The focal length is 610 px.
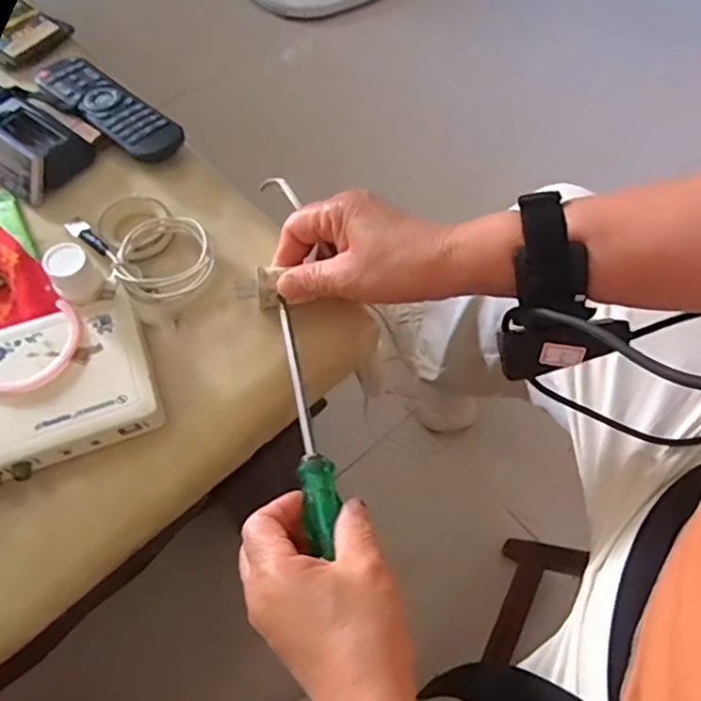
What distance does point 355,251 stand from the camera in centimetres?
35.1

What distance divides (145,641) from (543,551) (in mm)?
503

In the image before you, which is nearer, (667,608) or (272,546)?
(667,608)

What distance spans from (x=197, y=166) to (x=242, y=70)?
3.348 feet

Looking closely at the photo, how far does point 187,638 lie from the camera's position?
72.3 centimetres

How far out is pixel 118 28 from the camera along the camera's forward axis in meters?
1.25

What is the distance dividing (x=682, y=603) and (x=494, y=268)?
17.8 cm

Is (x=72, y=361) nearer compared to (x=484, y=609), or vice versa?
(x=72, y=361)

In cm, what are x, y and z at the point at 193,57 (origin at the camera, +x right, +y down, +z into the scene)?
(-34.0, -63.5, 131.4)

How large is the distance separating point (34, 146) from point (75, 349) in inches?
7.73

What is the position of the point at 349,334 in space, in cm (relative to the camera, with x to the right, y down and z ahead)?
(-0.1, -1.1, 42.1)

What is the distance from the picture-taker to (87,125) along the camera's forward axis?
18.41 inches

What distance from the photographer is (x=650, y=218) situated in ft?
0.95

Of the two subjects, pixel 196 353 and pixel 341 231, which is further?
pixel 196 353

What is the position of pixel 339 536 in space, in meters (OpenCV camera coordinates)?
(-0.006, 0.100, 0.325)

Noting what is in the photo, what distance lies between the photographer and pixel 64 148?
0.46 metres

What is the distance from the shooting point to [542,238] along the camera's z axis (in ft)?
1.02

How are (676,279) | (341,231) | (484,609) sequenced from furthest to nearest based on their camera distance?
1. (484,609)
2. (341,231)
3. (676,279)

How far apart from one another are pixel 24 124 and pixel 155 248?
0.531 ft

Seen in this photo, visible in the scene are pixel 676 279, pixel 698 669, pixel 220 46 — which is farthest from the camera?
pixel 220 46

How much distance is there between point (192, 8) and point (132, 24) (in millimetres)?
137

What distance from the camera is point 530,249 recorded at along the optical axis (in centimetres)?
31.4

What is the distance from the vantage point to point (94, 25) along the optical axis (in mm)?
1236
